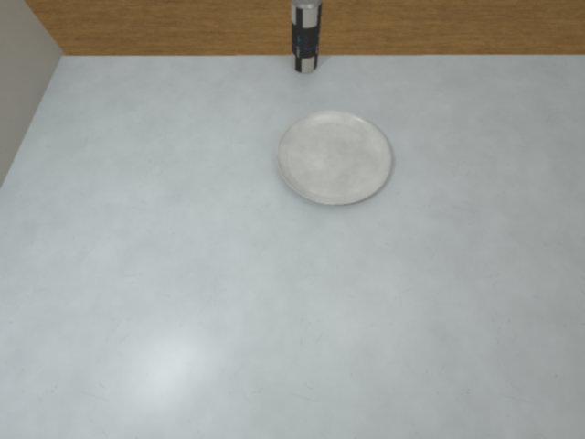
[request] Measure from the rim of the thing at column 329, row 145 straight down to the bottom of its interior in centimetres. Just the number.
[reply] 1
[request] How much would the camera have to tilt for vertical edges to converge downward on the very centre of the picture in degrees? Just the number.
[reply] 24
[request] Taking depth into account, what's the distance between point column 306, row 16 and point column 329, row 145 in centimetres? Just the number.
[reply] 22
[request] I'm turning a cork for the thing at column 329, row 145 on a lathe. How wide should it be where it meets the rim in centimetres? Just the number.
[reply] 19
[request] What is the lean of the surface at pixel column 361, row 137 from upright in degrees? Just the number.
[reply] 88
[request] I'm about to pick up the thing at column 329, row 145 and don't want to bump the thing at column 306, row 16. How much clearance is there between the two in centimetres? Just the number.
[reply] 11
